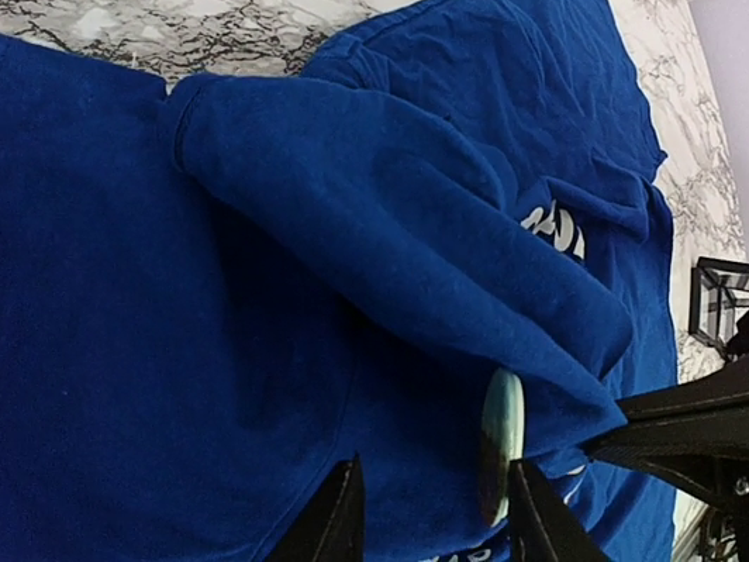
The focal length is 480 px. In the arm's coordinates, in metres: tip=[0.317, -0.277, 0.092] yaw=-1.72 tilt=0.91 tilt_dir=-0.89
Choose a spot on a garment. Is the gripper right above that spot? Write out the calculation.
Garment: at (245, 281)
Going straight down, the gripper lands at: (311, 430)
Error right in the picture ≈ -0.018 m
Error up in the picture ≈ 0.048 m
Picture right, in the arm's axes = (cos(yaw), sin(yaw)) = (cos(-1.72), sin(-1.72)) = (-0.149, -0.989)
Picture up, in the arm's axes = (-sin(yaw), cos(yaw)) = (0.989, -0.149)
Move = error right × picture right + error up × picture up = -0.018 × (-0.149, -0.989) + 0.048 × (0.989, -0.149) = (0.050, 0.011) m
New position = tip + move = (0.317, -0.277) + (0.050, 0.011) = (0.367, -0.266) m
Distance to move = √(0.050² + 0.011²) = 0.051 m
Lined up (within 0.02 m)? 0.051 ≥ 0.02, so no
